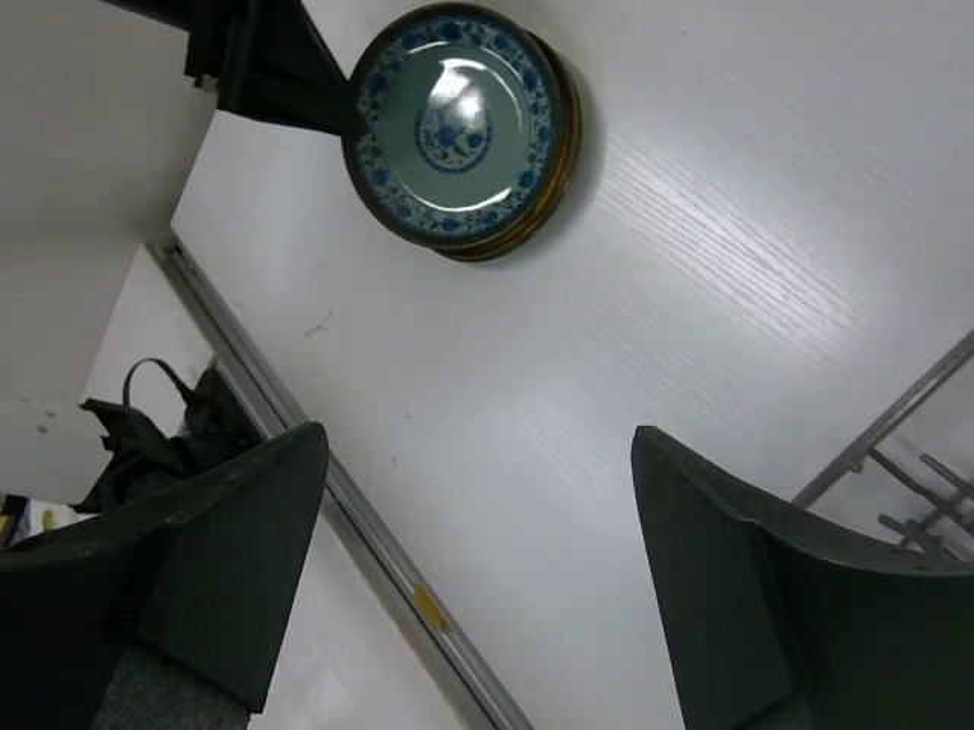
| distance from camera to the plate at pixel (454, 160) (cm) | 40 |
| distance from camera to the dish rack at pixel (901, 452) (cm) | 28 |
| sideways alignment to the dish rack (cm; use signs: + is left) | -20 |
